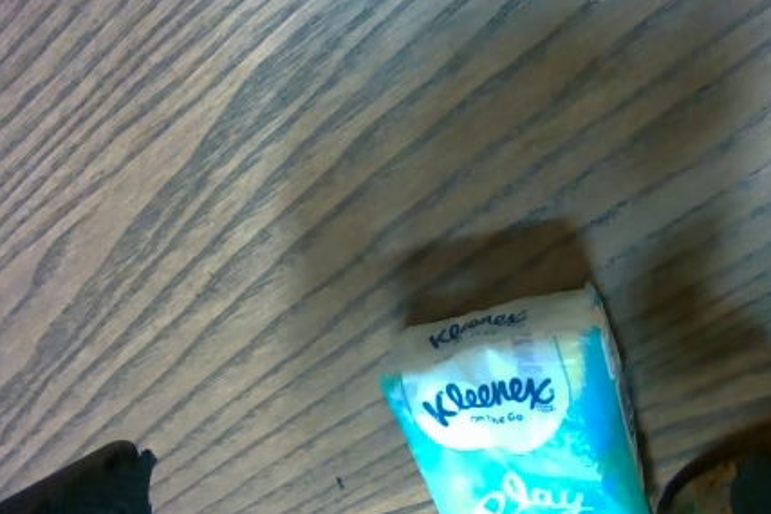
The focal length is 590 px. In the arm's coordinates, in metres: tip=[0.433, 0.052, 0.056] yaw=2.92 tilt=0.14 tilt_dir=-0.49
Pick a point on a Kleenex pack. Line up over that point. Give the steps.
Kleenex pack: pixel (506, 395)
Going straight down, the gripper lands at: (477, 355)
Offset right in the picture: about 0.007 m
Offset up in the picture: about -0.008 m
Picture right, in the arm's axes = (cos(yaw), sin(yaw)) = (cos(2.92), sin(2.92)) = (-0.976, 0.220)
Picture up, in the arm's axes = (-sin(yaw), cos(yaw)) = (-0.220, -0.976)
Move = offset right * picture right + offset up * picture up = 0.007 * (-0.976, 0.220) + (-0.008) * (-0.220, -0.976) = (-0.005, 0.009) m
New position = tip + move = (0.433, 0.052) + (-0.005, 0.009) = (0.428, 0.061) m
Distance to move = sqrt((-0.005)^2 + 0.009^2) = 0.010 m
Lined up before the move (within 0.02 m)? 0.010 < 0.02, so yes
